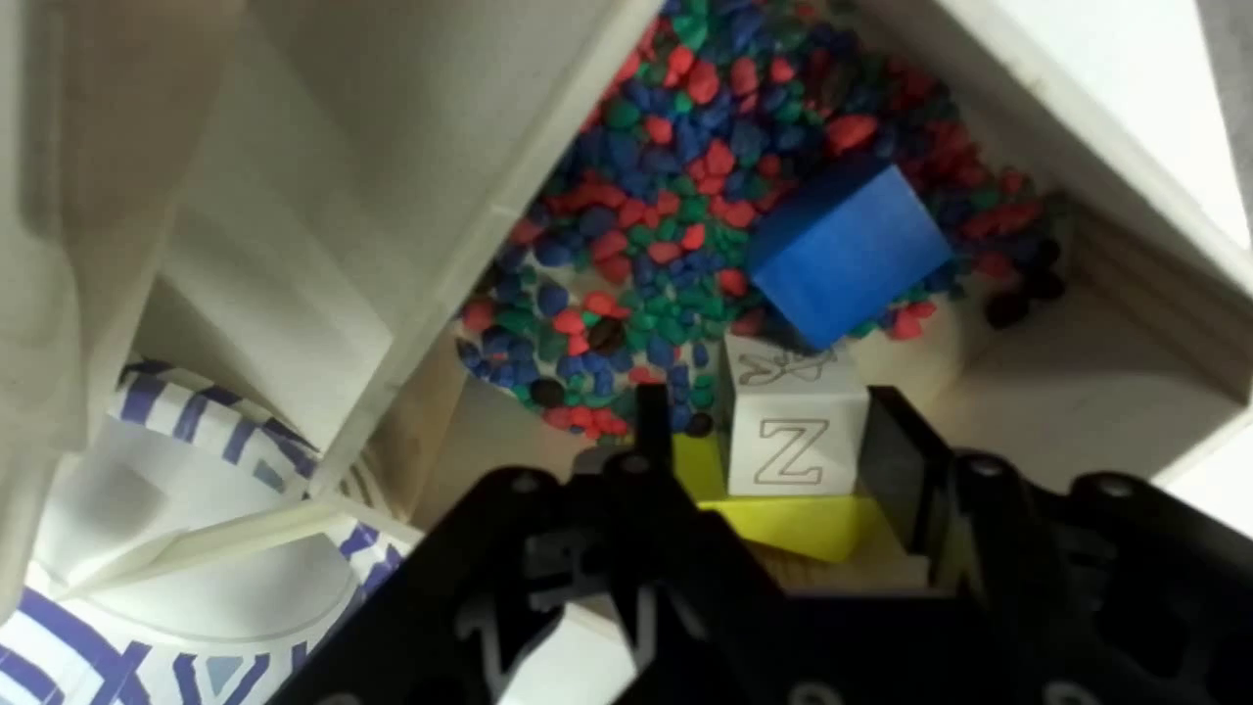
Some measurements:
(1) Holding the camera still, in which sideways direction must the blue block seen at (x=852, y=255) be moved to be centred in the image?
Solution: left
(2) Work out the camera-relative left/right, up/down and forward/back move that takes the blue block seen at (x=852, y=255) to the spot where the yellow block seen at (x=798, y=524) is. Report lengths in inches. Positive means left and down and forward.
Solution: 0.3, 2.4, 0.8
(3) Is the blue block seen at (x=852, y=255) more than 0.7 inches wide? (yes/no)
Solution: Yes.
